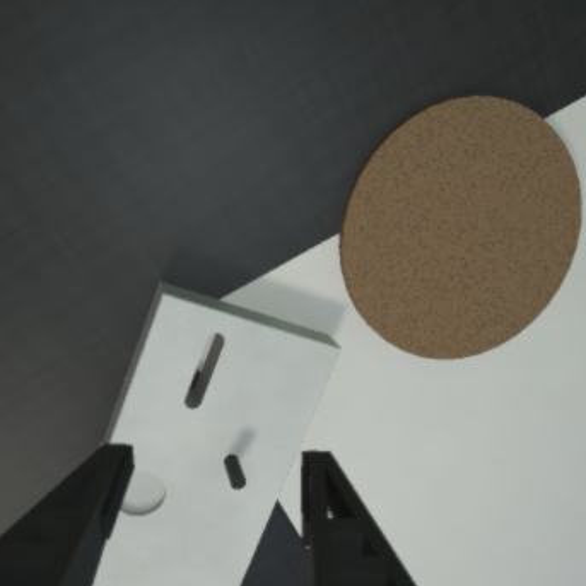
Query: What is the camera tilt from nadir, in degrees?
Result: 22
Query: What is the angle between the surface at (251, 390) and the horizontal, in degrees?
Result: 0
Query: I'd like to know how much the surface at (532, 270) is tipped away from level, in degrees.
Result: 0
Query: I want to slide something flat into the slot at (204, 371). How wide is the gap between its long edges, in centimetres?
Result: 0.6
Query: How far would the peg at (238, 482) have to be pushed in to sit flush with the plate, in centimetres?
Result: 1.5
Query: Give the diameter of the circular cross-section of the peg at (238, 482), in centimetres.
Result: 0.6
